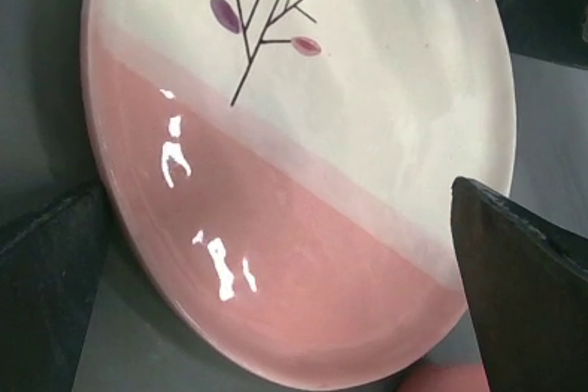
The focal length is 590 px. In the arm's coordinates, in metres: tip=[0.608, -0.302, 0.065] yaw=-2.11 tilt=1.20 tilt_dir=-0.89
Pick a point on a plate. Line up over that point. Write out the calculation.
Plate: pixel (299, 73)
Where the gripper would land: (222, 198)
Error right in the picture ~ 0.030 m
Error up in the picture ~ 0.043 m
Picture right, in the arm's axes = (cos(yaw), sin(yaw)) = (cos(-2.11), sin(-2.11)) = (-0.513, -0.858)
Picture up, in the arm's axes = (-sin(yaw), cos(yaw)) = (0.858, -0.513)
Move = error right * picture right + error up * picture up = 0.030 * (-0.513, -0.858) + 0.043 * (0.858, -0.513) = (0.022, -0.048) m
Target = tip + move = (0.608, -0.302) + (0.022, -0.048) = (0.630, -0.350) m
Length of the move = sqrt(0.022**2 + (-0.048)**2) = 0.053 m
Lined up before the move (within 0.02 m)? 0.053 >= 0.02, so no
